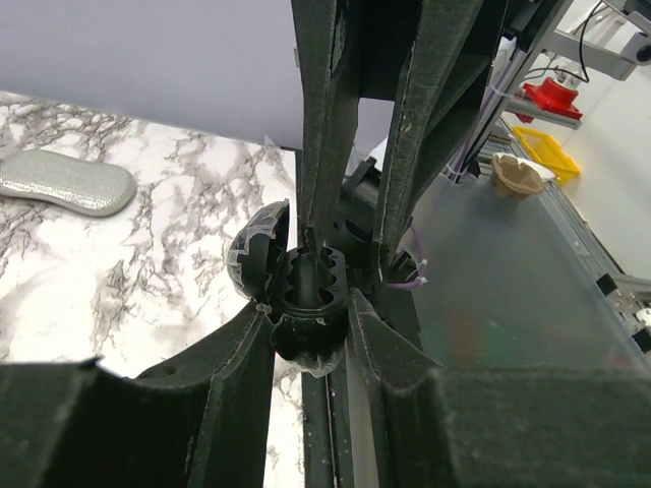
(1) Looking at this photo, what's the depth of the charging case at [305, 285]? No need to be exact.
Solution: about 118 mm
(2) How long would a straight line from pixel [155, 184] to the charging case at [305, 285] be? No need to be exact.
Solution: about 501 mm
(3) Please report the distance between the lens and pixel [511, 245]. No need to be exact.
Solution: about 699 mm
(4) Quick check: how far is pixel [576, 226] from pixel [478, 235]? No need to be exact.
Solution: about 284 mm
(5) So how much further back is pixel [478, 235] than pixel [41, 333], then? No need to be exact.
Solution: about 321 mm
(6) What is the direct line distance between pixel [481, 336] and pixel [511, 245]? No need to be exact.
Solution: about 238 mm
(7) Which sits further from the lens, pixel [537, 196] or pixel [481, 336]?
Solution: pixel [537, 196]
(8) Pixel [576, 226] — depth? No need to be exact.
Solution: about 819 mm
